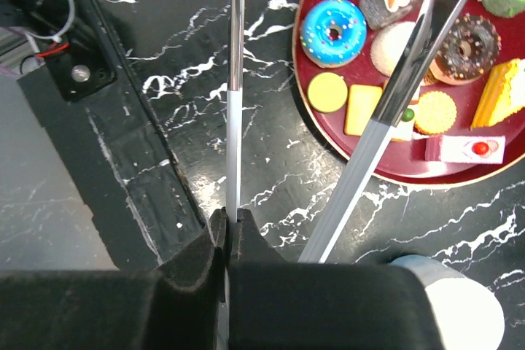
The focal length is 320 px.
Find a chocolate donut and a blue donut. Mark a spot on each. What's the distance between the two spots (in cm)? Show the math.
Chocolate donut: at (466, 56), depth ~ 33.7 cm
Blue donut: at (333, 30), depth ~ 34.1 cm
Offset in the image plane ~ 14.5 cm
Depth offset = 34.1 - 33.7 = 0.4 cm
Total distance = sqrt(offset in the image plane**2 + depth offset**2) = sqrt(14.5**2 + 0.4**2) = 14.5 cm
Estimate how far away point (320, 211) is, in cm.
37.2
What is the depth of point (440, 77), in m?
0.341
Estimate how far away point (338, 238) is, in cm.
37.3
